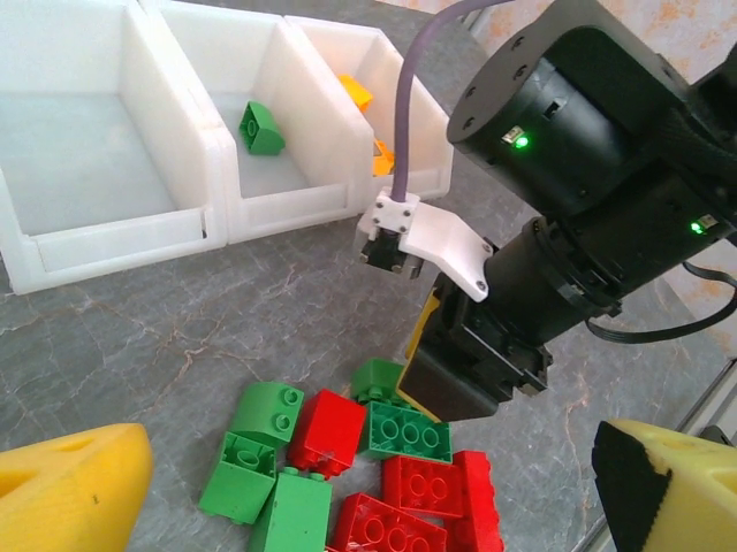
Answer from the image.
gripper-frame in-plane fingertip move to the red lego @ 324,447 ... Left by 2.5 centimetres, then down by 13.0 centimetres
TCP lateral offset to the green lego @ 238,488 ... Left by 6.7 centimetres
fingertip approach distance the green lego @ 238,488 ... 9.3 centimetres
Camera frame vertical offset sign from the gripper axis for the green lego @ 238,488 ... Down
